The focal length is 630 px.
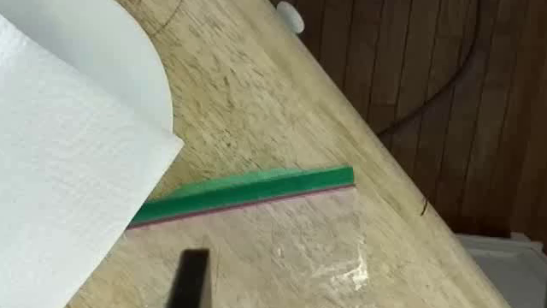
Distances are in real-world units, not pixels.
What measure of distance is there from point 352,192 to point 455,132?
1.03 metres

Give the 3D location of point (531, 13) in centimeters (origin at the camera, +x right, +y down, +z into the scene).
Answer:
(53.2, -28.9, 133.4)

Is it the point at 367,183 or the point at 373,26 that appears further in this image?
the point at 373,26

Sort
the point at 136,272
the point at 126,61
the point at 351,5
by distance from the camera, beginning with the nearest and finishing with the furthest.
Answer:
the point at 126,61 < the point at 136,272 < the point at 351,5

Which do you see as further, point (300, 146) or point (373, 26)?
point (373, 26)

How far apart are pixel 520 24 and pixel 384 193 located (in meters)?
1.05

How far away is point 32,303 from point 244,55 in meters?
0.20

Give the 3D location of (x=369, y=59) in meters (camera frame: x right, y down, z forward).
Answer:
(0.205, -0.200, 1.363)

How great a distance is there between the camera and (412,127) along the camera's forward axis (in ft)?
4.60

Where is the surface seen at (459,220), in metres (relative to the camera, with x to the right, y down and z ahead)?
(0.426, 0.153, 1.441)

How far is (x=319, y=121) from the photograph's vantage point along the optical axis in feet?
1.40

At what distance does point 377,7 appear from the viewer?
1.34 m

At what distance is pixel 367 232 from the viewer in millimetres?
439

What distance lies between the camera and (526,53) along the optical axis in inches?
53.30

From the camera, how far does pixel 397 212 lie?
1.433 ft

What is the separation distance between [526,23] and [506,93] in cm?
14.7

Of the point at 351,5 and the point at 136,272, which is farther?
the point at 351,5

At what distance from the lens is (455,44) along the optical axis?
1356mm

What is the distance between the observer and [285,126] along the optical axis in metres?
0.42

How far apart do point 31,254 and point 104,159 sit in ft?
0.22

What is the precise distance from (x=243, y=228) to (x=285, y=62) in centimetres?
11.8

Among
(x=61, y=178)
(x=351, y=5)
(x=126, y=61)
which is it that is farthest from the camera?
(x=351, y=5)

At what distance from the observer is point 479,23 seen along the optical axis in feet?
4.41
